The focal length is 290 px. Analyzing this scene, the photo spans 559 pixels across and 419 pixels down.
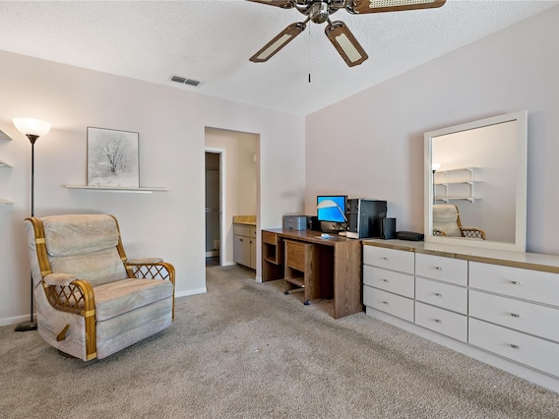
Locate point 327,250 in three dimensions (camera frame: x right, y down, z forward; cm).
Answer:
(57, 48, 335)

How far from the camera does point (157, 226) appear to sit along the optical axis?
340cm

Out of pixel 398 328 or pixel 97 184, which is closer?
pixel 398 328

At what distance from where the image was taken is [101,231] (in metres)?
2.72

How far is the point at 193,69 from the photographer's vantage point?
298 cm

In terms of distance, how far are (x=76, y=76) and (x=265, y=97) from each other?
2.03 metres

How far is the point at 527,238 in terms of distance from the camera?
2.11 m

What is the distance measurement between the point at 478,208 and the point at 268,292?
2.46 m

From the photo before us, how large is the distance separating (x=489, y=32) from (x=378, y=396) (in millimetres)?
2840

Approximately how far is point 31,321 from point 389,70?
13.9ft

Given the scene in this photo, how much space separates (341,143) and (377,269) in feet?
6.00

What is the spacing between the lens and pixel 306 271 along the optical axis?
125 inches

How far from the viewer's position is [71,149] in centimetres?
297

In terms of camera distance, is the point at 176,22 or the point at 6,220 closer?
the point at 176,22

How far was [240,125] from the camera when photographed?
3.90 metres

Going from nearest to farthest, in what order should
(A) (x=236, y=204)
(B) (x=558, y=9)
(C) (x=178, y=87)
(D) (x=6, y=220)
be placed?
1. (B) (x=558, y=9)
2. (D) (x=6, y=220)
3. (C) (x=178, y=87)
4. (A) (x=236, y=204)

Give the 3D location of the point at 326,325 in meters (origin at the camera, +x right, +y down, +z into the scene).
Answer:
(0.44, 1.07, 2.64)

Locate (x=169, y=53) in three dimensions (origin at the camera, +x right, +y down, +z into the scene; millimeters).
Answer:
(-1007, -1439, 2676)

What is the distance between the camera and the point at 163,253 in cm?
343

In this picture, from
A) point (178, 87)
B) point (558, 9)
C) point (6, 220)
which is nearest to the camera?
point (558, 9)

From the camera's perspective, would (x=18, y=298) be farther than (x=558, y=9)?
Yes

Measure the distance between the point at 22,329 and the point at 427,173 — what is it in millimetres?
3938

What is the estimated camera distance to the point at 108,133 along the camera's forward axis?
3113mm
